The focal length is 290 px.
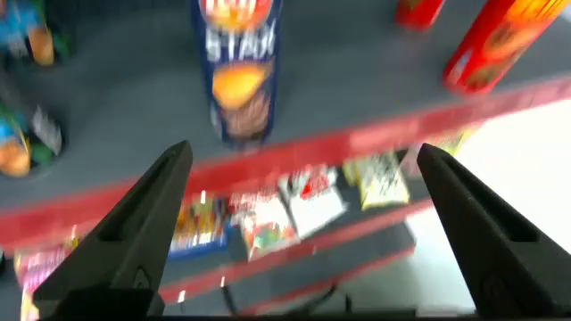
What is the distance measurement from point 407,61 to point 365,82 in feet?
0.26

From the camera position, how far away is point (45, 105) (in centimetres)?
31.9

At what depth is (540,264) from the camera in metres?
0.07

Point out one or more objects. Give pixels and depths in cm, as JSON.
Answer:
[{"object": "blue can", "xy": [236, 72], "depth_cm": 21.7}, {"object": "red can", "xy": [486, 45], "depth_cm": 32.3}]

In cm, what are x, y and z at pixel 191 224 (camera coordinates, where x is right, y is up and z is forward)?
(-20.2, -12.9, 63.9)

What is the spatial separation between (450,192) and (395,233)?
3.806ft

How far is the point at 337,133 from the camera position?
1.049 ft

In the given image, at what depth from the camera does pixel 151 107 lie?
32.5cm

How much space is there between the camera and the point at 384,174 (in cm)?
75.6

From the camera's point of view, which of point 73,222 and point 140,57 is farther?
point 140,57

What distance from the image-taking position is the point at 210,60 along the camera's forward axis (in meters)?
0.21

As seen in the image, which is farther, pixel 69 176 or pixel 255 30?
pixel 69 176

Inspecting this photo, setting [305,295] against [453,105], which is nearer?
[453,105]

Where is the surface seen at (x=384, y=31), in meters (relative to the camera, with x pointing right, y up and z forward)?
(0.146, 0.195, 0.425)

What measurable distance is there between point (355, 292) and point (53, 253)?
98.3cm

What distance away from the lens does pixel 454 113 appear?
361mm

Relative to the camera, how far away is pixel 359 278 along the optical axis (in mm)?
1168

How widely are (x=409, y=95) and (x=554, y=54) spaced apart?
0.25 meters
